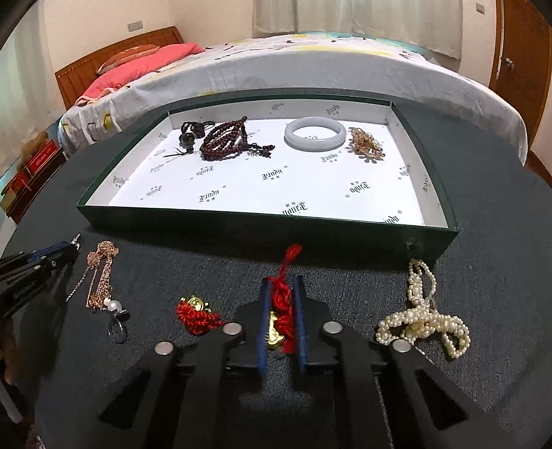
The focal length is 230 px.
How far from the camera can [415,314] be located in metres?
0.089

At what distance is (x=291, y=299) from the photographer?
113 mm

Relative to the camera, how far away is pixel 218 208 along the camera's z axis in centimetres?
17.7

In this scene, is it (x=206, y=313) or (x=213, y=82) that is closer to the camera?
(x=206, y=313)

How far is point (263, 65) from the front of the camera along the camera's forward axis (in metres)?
0.418

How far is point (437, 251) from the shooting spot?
0.112 meters

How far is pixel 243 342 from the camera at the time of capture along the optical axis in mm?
73

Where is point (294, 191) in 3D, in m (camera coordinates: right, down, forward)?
(0.015, -0.026, 0.178)

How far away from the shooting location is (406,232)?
0.106 metres

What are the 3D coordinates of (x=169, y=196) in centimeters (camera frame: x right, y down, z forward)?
(-10.2, -2.7, 19.6)

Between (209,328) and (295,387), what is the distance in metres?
0.056

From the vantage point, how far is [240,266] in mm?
141

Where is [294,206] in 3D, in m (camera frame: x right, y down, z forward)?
(0.014, -0.013, 0.168)

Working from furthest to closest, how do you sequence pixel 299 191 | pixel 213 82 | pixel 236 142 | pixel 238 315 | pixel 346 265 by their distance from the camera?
1. pixel 213 82
2. pixel 236 142
3. pixel 299 191
4. pixel 346 265
5. pixel 238 315

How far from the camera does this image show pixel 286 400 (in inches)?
3.40

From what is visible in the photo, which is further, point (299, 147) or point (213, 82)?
point (213, 82)

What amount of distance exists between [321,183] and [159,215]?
0.418 feet

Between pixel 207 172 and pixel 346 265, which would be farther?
pixel 207 172

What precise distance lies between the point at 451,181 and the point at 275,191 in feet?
0.592

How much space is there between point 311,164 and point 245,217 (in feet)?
0.344

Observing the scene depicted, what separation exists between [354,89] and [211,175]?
1.214 feet

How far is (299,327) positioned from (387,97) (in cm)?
44.4

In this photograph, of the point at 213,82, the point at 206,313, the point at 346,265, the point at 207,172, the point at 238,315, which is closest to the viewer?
the point at 238,315
